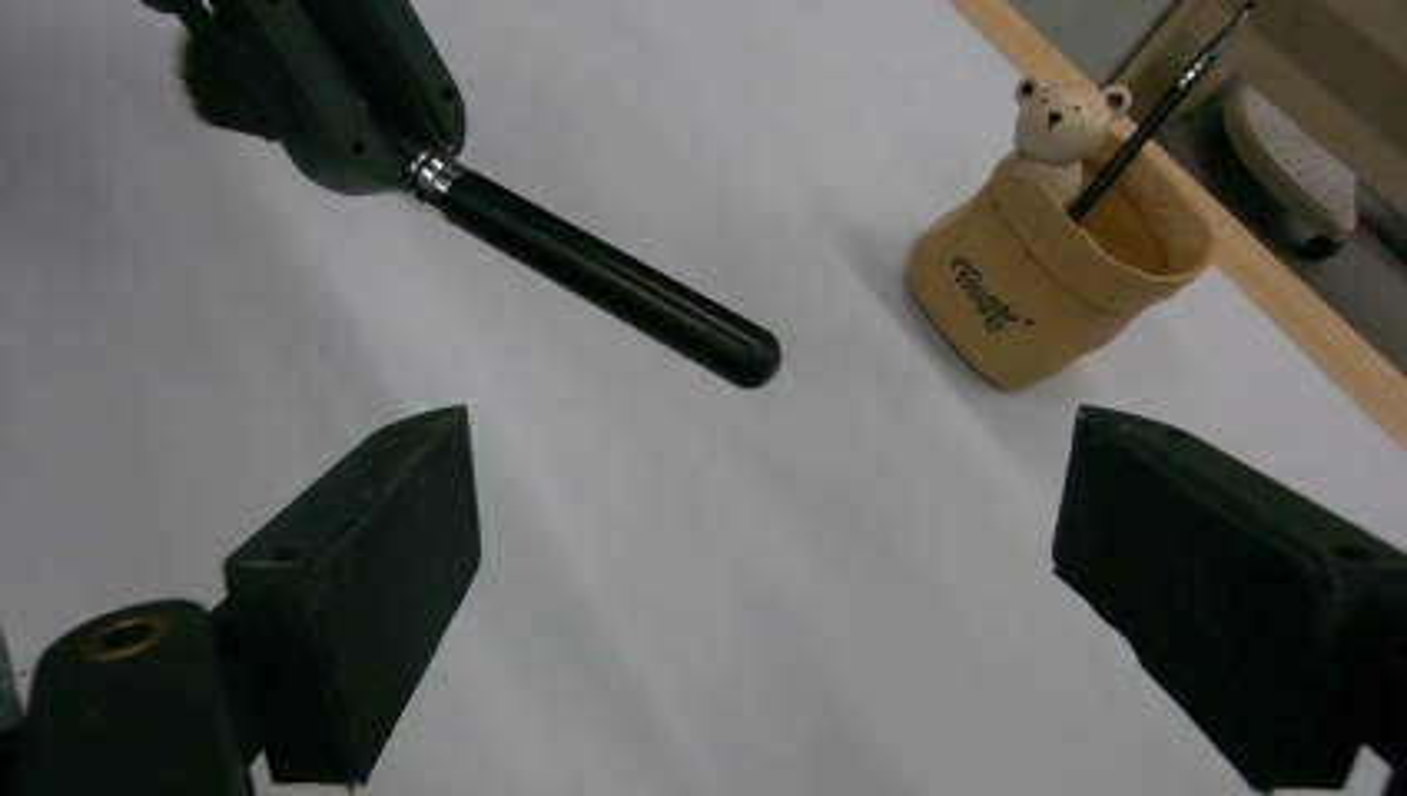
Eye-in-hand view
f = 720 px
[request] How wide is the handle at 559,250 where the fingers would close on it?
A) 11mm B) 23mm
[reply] A) 11mm
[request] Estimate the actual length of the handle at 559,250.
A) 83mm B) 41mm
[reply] A) 83mm
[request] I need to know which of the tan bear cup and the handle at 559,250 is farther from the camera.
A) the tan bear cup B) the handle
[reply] A) the tan bear cup
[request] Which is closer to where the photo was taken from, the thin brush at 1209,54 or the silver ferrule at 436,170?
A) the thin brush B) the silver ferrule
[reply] B) the silver ferrule
